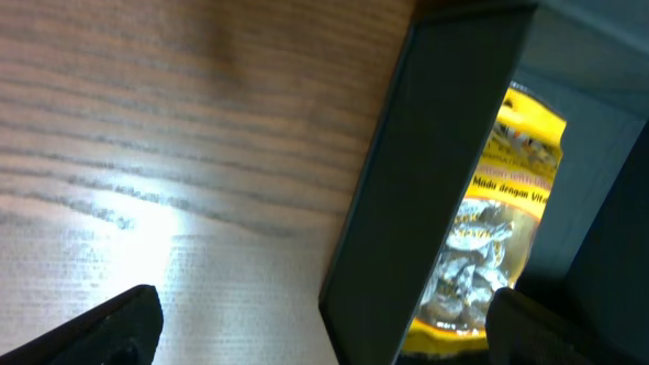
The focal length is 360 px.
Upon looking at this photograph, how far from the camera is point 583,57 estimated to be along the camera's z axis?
16.6cm

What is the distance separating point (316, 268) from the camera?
225 millimetres

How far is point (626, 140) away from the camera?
10.09 inches

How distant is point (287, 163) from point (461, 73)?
9.9cm

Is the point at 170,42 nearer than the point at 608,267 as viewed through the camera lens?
Yes

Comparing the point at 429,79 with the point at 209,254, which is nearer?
the point at 429,79

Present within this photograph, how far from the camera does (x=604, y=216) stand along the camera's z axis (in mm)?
270

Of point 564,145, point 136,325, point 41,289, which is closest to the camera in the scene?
point 136,325

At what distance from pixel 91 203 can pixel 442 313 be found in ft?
0.638

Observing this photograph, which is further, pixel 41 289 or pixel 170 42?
pixel 41 289

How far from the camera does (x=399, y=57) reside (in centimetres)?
19.3

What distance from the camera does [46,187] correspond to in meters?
0.170

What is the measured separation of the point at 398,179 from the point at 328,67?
6.8 cm

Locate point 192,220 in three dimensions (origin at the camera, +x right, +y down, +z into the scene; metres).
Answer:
(-0.072, 0.021, 0.194)

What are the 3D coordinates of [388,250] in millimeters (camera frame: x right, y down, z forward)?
(31, 33, 174)

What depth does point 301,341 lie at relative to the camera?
0.242m

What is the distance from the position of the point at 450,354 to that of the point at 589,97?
188mm

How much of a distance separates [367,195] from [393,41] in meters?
0.085

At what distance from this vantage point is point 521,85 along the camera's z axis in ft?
0.707

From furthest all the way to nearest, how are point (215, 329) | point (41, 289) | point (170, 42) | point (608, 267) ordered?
1. point (608, 267)
2. point (215, 329)
3. point (41, 289)
4. point (170, 42)

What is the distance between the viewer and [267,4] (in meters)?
0.168

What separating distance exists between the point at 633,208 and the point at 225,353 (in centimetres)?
30.1

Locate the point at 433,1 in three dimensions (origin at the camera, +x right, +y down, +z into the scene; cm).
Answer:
(5.8, -9.6, 18.8)
